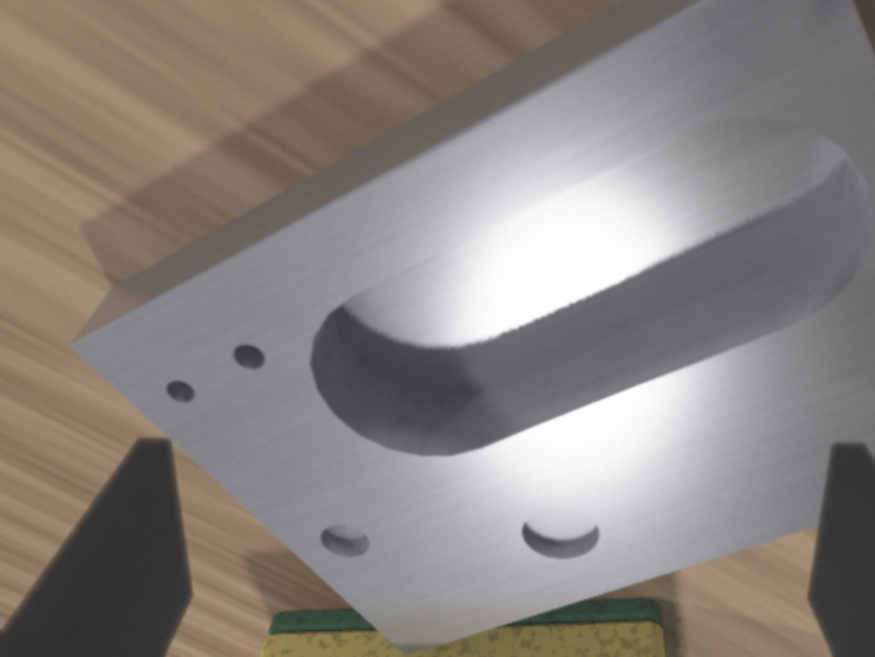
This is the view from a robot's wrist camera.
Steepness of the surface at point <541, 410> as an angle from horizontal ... 90 degrees
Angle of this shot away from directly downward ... 39 degrees
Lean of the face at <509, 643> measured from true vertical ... 0 degrees
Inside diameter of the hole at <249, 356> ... 6 mm
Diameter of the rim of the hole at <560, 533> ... 17 mm
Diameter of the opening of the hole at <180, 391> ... 6 mm
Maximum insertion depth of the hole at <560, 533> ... 3 mm
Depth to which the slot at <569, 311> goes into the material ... 18 mm
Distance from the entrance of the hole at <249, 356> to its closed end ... 5 mm
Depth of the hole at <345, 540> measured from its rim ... 3 mm
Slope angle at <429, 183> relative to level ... 0 degrees
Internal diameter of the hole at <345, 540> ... 11 mm
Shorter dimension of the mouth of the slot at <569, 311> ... 43 mm
